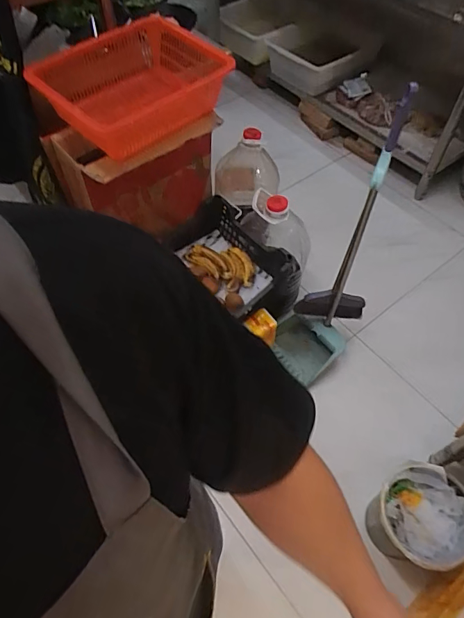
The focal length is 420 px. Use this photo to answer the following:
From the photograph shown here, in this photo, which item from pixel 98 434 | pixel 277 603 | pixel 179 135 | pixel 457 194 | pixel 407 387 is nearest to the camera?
pixel 98 434

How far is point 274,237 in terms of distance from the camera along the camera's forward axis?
149.0 cm

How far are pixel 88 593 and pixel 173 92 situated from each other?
1.050 metres

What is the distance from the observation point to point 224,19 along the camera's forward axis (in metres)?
2.109

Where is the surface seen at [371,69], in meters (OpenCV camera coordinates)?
(0.706, -1.216, 2.134)

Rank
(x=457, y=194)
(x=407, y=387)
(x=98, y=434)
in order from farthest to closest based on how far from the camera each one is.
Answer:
(x=457, y=194)
(x=407, y=387)
(x=98, y=434)

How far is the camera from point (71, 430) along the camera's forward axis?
0.200 meters

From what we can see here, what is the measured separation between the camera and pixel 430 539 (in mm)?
1138

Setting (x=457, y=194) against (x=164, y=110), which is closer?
(x=164, y=110)

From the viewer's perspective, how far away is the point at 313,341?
1626mm

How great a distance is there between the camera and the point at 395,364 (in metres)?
1.633

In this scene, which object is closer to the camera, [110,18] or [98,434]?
[98,434]

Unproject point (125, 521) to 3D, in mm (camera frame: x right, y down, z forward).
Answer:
(-56, 112, 222)

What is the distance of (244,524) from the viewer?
130.2cm

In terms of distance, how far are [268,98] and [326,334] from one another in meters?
1.489

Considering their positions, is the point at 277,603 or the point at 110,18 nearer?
the point at 110,18

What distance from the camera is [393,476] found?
118.6 centimetres

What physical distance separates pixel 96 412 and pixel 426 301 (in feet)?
5.944

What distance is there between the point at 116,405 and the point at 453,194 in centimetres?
226.3

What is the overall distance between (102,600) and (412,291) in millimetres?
1807

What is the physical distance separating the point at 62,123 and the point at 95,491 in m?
0.952

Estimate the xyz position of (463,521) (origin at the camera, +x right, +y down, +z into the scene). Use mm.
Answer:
(620, 568, 1126)

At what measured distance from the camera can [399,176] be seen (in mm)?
2076
